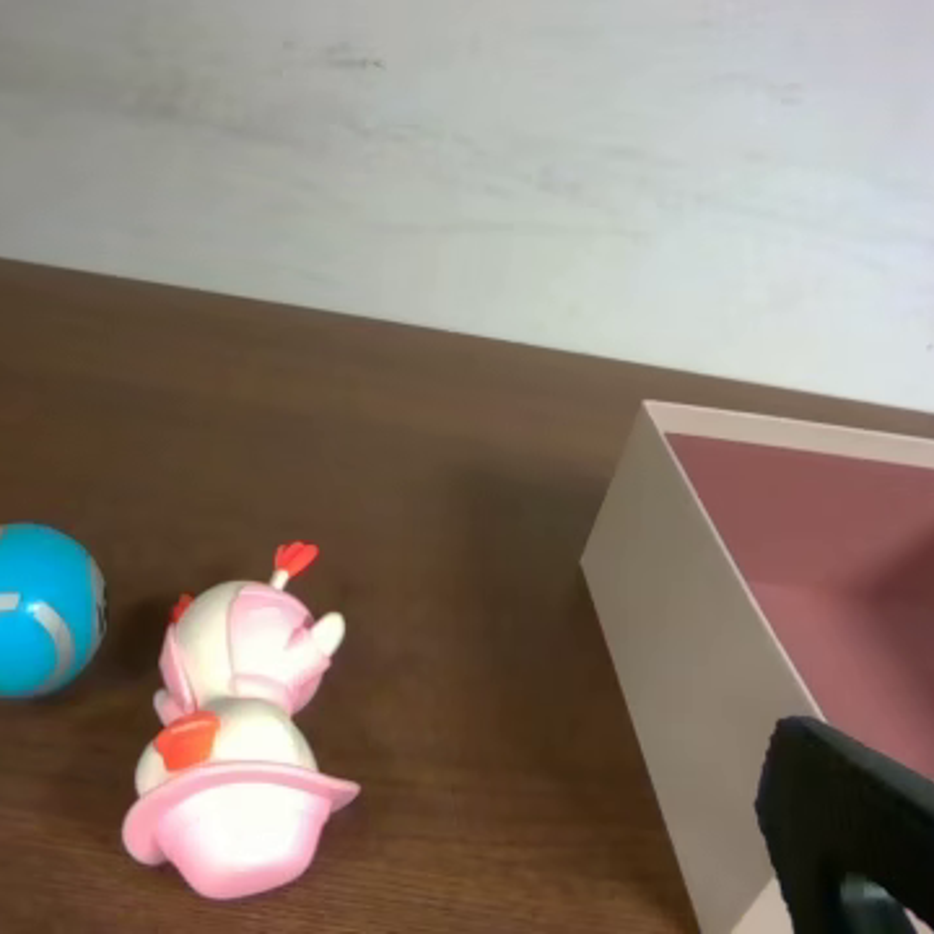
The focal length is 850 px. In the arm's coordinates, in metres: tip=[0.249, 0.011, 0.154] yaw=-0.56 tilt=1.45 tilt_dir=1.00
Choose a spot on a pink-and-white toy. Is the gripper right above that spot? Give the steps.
Pink-and-white toy: pixel (237, 735)
Spot straight below the gripper: below the picture
Gap right in the picture ≈ -0.018 m
Gap up in the picture ≈ 0.097 m
Picture right, in the arm's axes = (cos(yaw), sin(yaw)) = (cos(-0.56), sin(-0.56)) = (0.847, -0.531)
Picture up, in the arm's axes = (-sin(yaw), cos(yaw)) = (0.531, 0.847)
Move = gap right * picture right + gap up * picture up = -0.018 * (0.847, -0.531) + 0.097 * (0.531, 0.847) = (0.036, 0.092) m
Goal = tip + move = (0.249, 0.011) + (0.036, 0.092) = (0.285, 0.103) m
Distance to move = sqrt(0.036^2 + 0.092^2) = 0.099 m
Lined up (within 0.02 m)? 0.099 >= 0.02, so no
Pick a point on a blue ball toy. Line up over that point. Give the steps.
Blue ball toy: pixel (14, 610)
Spot straight below the gripper: below the picture
Gap right in the picture ≈ -0.094 m
Gap up in the picture ≈ 0.135 m
Picture right, in the arm's axes = (cos(yaw), sin(yaw)) = (cos(-0.56), sin(-0.56)) = (0.847, -0.531)
Picture up, in the arm's axes = (-sin(yaw), cos(yaw)) = (0.531, 0.847)
Move = gap right * picture right + gap up * picture up = -0.094 * (0.847, -0.531) + 0.135 * (0.531, 0.847) = (-0.008, 0.164) m
Goal = tip + move = (0.249, 0.011) + (-0.008, 0.164) = (0.241, 0.175) m
Distance to move = sqrt((-0.008)^2 + 0.164^2) = 0.164 m
Lined up before moving (within 0.02 m)? 0.164 >= 0.02, so no
